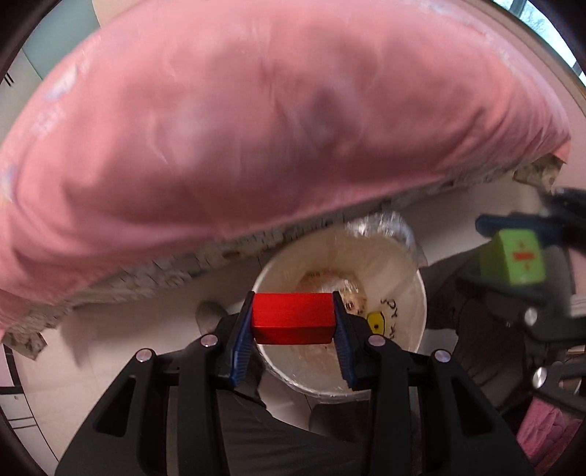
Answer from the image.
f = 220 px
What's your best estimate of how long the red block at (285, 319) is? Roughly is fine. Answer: 0.04 m
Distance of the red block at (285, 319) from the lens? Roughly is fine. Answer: 0.10 m
